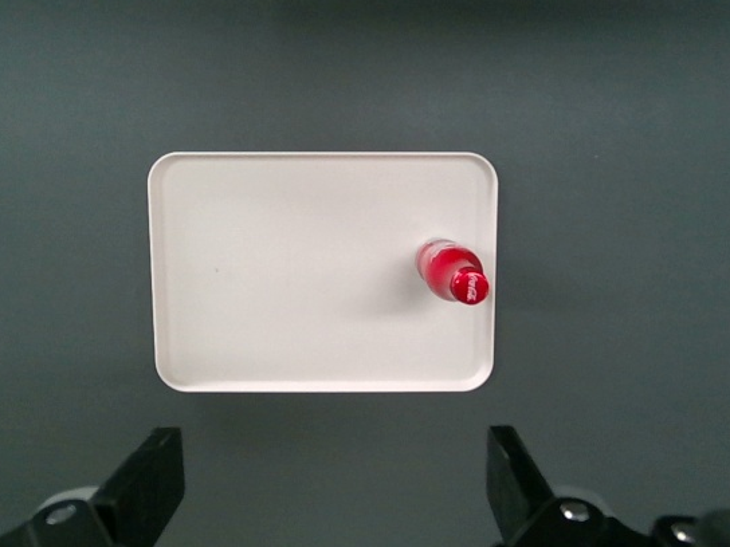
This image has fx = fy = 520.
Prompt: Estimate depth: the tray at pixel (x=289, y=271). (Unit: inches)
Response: 22.4 inches

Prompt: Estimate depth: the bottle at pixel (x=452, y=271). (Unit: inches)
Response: 16.6 inches

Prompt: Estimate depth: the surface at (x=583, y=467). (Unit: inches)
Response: 24.0 inches

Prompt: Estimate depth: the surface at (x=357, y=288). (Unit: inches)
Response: 22.6 inches

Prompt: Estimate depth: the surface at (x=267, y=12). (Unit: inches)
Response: 21.0 inches

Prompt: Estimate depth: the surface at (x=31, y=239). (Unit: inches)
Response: 21.9 inches

